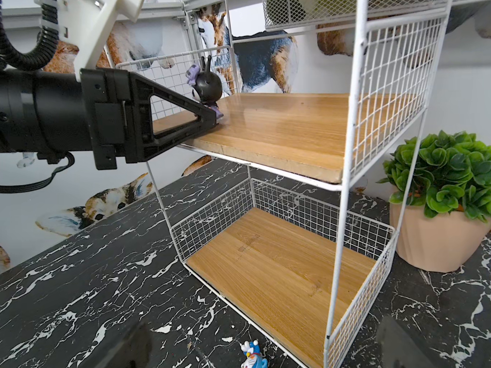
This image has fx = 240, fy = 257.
Which is closer to the gripper's jaws: the bottom board at [266, 262], or the cat toy at [202, 79]?

cat toy

